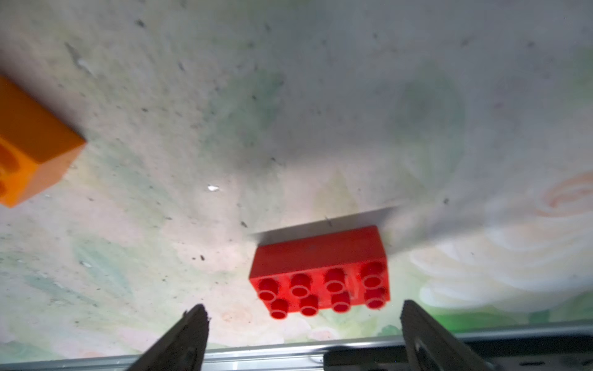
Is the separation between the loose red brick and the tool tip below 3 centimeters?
Yes.
